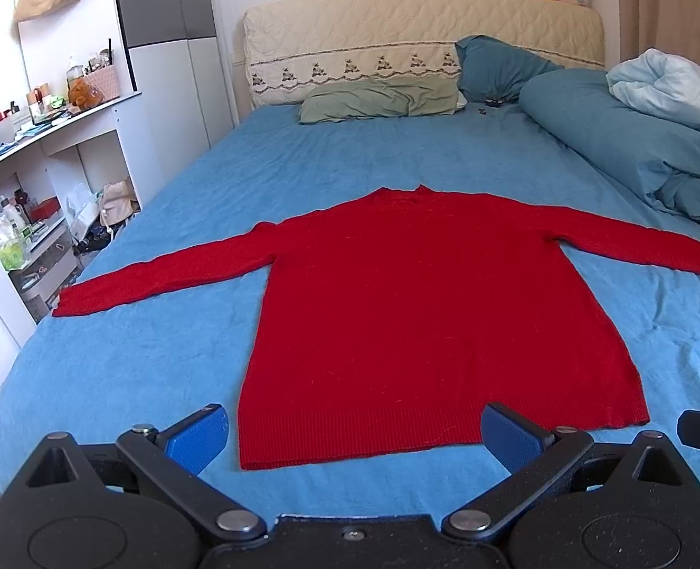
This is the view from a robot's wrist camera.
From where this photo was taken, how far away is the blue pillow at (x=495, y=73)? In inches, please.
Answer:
57.0
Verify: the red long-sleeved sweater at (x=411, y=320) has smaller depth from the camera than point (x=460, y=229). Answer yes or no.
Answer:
Yes
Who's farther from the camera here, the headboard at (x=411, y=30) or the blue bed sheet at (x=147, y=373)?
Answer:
headboard
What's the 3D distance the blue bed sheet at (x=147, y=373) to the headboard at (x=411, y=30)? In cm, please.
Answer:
176.1
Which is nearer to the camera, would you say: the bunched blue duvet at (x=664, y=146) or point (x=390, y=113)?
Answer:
bunched blue duvet at (x=664, y=146)
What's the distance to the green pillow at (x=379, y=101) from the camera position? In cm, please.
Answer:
138.1
